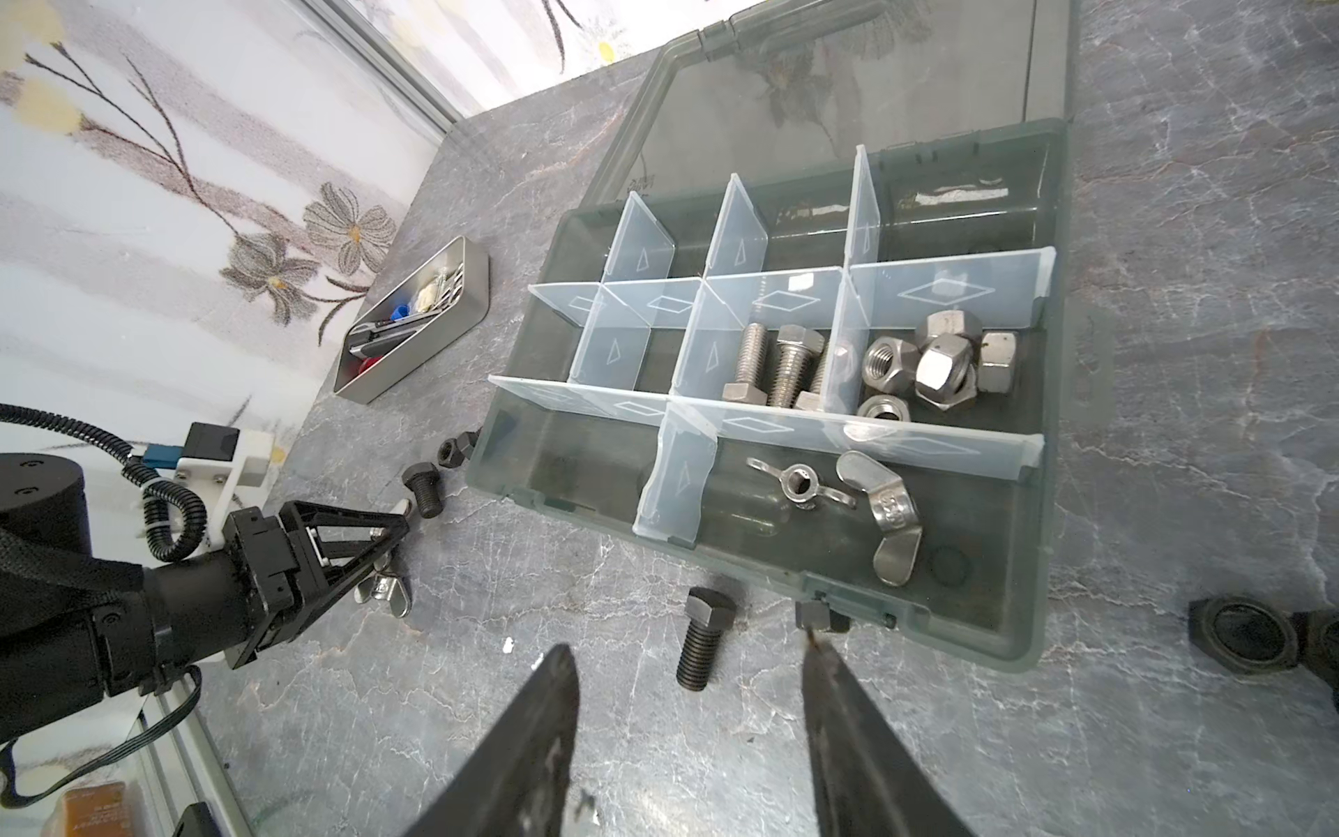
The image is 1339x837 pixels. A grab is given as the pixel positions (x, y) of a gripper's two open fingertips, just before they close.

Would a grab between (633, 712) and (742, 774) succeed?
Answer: No

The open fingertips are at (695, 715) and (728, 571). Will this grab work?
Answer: No

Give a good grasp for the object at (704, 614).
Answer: [[676, 626], [755, 656]]

